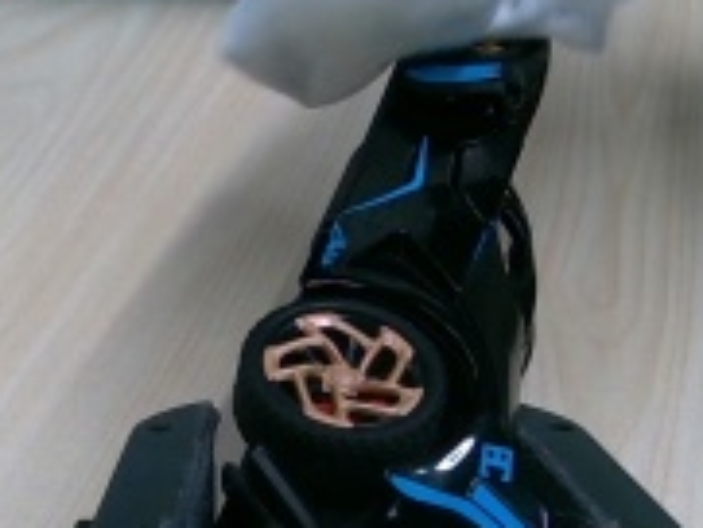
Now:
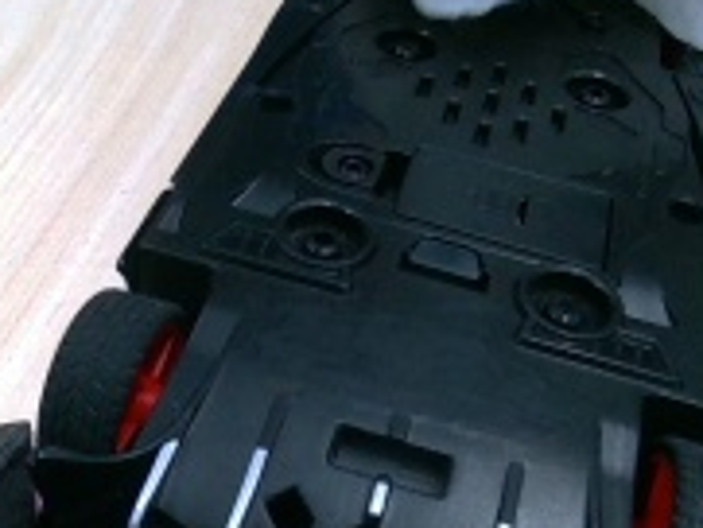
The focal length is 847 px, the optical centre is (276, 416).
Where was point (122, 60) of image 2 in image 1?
[37, 240]
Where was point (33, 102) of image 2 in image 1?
out of view
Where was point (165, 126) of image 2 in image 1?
[73, 300]
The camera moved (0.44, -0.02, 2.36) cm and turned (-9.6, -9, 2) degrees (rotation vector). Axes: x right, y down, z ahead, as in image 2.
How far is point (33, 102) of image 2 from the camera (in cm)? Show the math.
In image 1: out of view, so can't triangulate
Depth by eye ≈ 16.6 cm
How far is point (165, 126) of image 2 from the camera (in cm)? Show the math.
In image 1: (73, 300)
Lens distortion: small
With the camera's turn undone = (73, 300) rotated by (9.6, 9, -2) degrees = (199, 160)
Parallax in x = 199 - 165 = 34 px
Pixels from centre = 199 - 276 = -77 px
Depth = (focal length * move right - pixels from centre * move ahead) / parallax = (847 * 0.44 - (-77) * 2.36) / 34 = (372.68 - (-181.72)) / 34 = 554.4 / 34 = 16.3 cm
